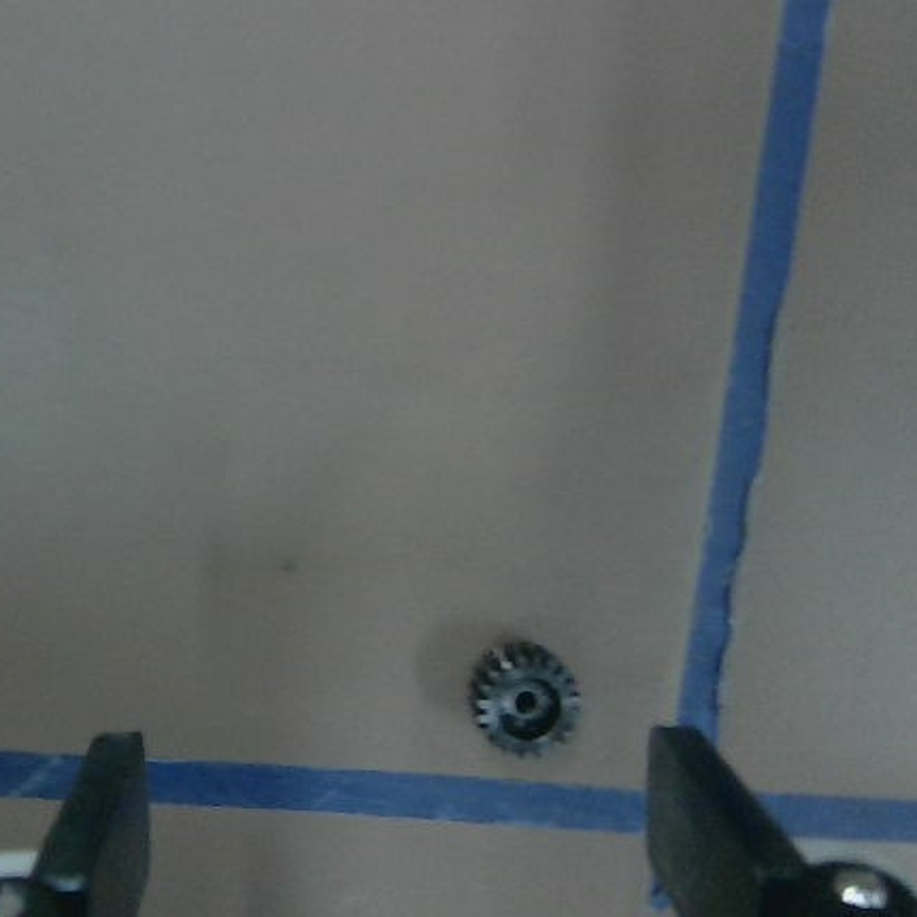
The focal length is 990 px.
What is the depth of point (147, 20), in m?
0.20
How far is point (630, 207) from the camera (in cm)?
20.4
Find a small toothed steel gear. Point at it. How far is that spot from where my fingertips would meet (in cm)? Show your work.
Where the fingertips would meet: pixel (392, 764), depth ≈ 16.0 cm
Small toothed steel gear: pixel (526, 694), depth ≈ 21.0 cm
Ahead = object depth - fingertip depth = 21.0 - 16.0 = 5.0 cm
Right of the fingertips ≈ 3.2 cm
Down from the fingertips ≈ 0.3 cm
Total distance = sqrt(ahead^2 + right^2 + down^2) = sqrt(5.0^2 + 3.2^2 + 0.3^2) = 5.9 cm
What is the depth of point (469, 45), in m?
0.20
